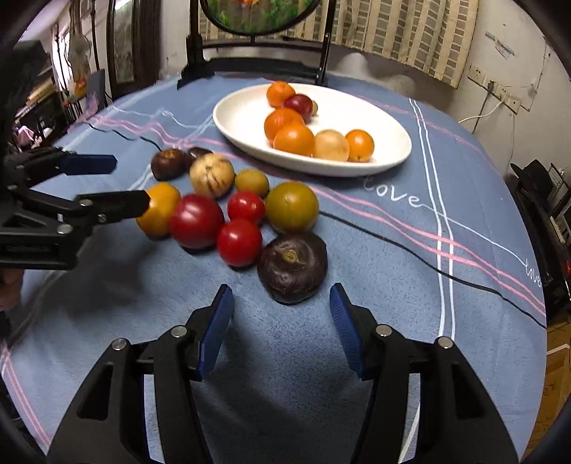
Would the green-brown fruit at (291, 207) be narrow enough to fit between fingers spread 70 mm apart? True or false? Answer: true
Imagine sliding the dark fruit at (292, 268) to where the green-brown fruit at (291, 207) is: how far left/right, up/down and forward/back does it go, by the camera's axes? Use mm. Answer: 0 to the left, 37 up, 14 forward
